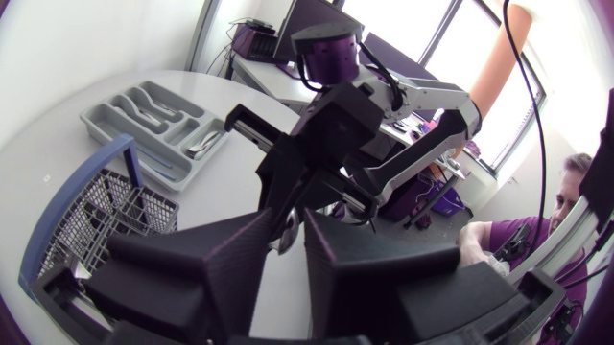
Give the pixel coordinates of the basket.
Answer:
[67, 220]

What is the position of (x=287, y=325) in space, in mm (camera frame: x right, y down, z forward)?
(-18, 282, 282)

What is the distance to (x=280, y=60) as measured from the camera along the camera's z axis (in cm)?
141.9

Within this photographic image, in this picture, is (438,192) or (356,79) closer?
(356,79)

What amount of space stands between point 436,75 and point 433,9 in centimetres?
83.3

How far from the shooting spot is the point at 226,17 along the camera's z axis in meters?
1.311

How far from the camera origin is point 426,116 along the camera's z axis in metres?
1.750

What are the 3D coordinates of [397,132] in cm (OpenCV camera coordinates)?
(69.3, -16.5, 139.7)

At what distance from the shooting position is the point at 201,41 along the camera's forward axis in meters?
0.781

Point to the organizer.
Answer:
(106, 129)

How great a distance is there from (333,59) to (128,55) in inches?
36.27

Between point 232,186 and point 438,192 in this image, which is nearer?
point 232,186

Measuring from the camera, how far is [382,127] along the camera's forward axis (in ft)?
4.334

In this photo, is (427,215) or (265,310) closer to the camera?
(265,310)

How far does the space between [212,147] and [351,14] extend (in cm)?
226.5

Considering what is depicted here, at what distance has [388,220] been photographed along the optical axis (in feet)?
5.742

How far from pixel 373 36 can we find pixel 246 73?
39.90 inches

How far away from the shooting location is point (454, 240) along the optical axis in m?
1.937

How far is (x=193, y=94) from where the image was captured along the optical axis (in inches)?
27.52
